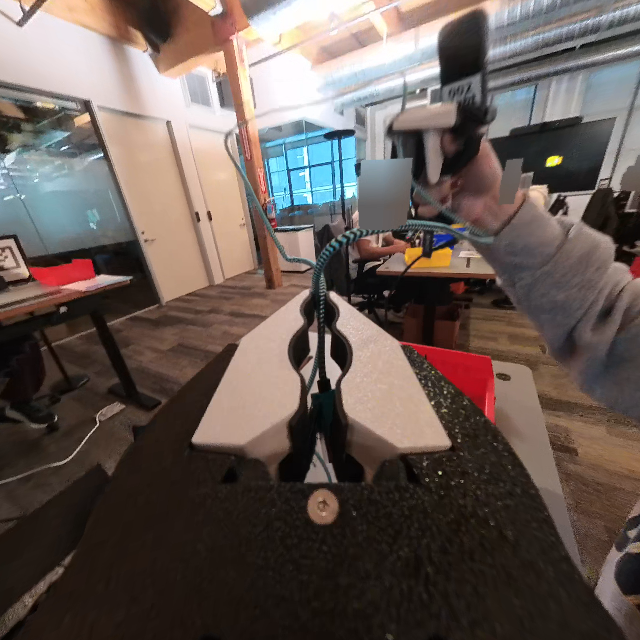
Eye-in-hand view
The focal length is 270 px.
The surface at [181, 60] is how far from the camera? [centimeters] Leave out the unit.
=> 331.8
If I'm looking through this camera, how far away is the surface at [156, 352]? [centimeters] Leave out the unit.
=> 256.7
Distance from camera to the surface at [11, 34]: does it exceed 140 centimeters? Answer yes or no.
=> Yes.
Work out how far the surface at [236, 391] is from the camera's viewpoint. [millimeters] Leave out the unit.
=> 77
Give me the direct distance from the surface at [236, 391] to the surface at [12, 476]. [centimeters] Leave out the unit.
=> 223.8
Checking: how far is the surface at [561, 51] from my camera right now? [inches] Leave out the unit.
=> 167.7
